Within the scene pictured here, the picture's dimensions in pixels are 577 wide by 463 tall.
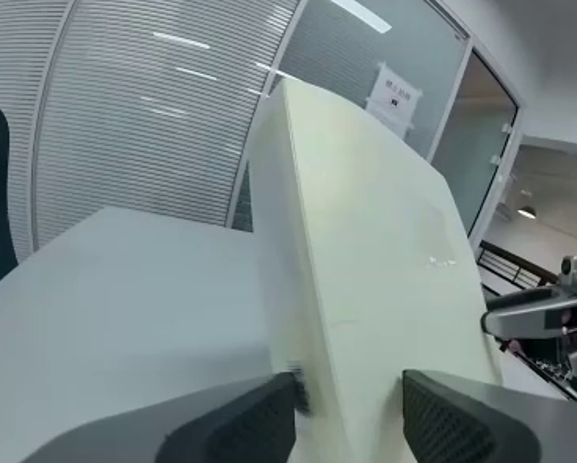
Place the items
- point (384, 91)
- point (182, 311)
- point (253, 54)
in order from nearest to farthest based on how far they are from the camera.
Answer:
point (182, 311), point (253, 54), point (384, 91)

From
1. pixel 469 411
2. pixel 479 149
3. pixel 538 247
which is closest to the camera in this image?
pixel 469 411

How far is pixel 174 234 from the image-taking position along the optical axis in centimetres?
63.2

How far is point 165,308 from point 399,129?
4.719ft

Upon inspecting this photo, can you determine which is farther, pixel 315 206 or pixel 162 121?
pixel 162 121

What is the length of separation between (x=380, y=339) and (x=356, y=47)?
1.45 metres

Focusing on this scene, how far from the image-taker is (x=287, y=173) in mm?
118

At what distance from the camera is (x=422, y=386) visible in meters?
0.07

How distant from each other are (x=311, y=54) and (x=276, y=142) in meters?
1.25

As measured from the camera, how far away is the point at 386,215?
0.13 m

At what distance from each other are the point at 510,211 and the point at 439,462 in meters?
4.83

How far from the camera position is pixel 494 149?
1582 mm

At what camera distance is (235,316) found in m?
0.38

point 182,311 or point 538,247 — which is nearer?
point 182,311

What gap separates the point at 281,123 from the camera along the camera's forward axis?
13.0 centimetres

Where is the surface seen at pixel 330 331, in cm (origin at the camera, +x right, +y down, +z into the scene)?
(1.6, 4.2, 9.2)

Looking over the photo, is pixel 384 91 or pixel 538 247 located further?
pixel 538 247

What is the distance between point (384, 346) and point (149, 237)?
607mm

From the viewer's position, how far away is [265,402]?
73 mm

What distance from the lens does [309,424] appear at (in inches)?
3.55

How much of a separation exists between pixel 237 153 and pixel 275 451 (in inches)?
47.00

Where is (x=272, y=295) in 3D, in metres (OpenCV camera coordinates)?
(-0.009, 0.033, 0.122)

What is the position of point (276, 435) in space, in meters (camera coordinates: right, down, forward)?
(-0.009, 0.079, 0.075)
